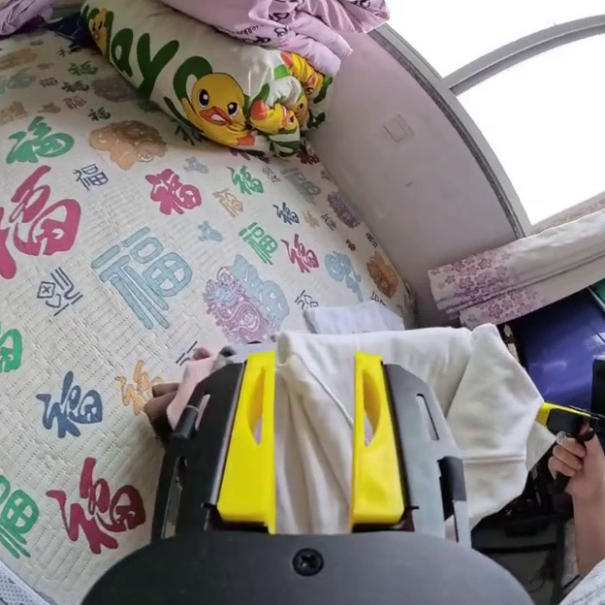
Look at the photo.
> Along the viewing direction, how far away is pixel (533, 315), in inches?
approximately 28.5 in
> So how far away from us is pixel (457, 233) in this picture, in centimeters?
approximately 90.1 cm
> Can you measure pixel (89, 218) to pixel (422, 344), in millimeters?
approximately 521 mm
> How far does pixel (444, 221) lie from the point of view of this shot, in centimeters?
approximately 90.9 cm
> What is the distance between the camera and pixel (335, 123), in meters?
approximately 0.937 m
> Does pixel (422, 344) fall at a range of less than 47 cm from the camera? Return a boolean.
true
